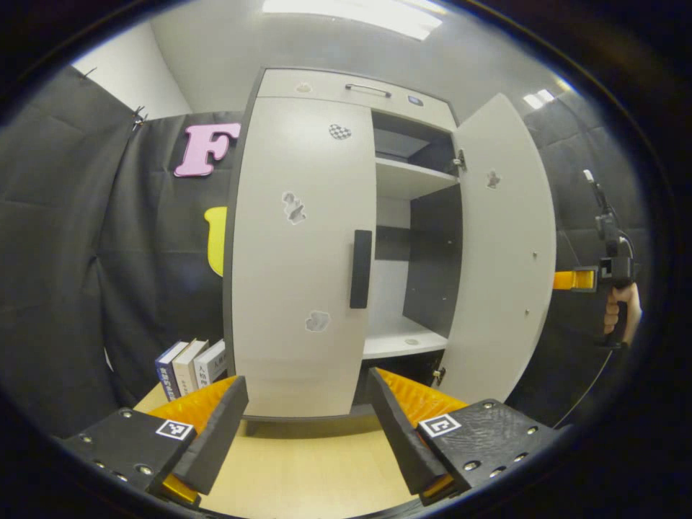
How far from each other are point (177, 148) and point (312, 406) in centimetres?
122.7

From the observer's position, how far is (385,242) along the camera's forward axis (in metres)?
0.744

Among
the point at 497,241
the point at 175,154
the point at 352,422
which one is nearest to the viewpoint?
the point at 497,241

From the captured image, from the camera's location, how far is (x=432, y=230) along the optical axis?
0.641 meters

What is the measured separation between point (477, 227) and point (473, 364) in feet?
1.104

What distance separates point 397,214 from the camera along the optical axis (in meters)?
0.749

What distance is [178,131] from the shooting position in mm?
723

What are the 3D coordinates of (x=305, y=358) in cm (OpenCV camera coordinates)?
(-7.4, 22.3, 41.3)

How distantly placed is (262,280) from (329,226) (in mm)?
163

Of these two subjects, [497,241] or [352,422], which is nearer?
[497,241]

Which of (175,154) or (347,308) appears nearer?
(347,308)

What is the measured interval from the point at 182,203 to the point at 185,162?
9.26 inches

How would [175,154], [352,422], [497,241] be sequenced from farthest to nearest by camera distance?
[175,154] → [352,422] → [497,241]

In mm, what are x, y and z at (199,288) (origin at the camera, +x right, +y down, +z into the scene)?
(-571, 132, 766)

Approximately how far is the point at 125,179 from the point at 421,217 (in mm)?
1218

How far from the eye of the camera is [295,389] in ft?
1.350

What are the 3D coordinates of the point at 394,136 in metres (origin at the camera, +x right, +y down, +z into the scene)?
(0.160, -0.403, 0.579)

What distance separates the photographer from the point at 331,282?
418mm

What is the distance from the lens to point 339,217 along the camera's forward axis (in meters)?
0.418

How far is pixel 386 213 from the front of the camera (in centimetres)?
73.7

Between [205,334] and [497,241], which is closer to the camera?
[497,241]

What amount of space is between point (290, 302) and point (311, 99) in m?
0.500

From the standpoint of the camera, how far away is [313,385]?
1.381 feet
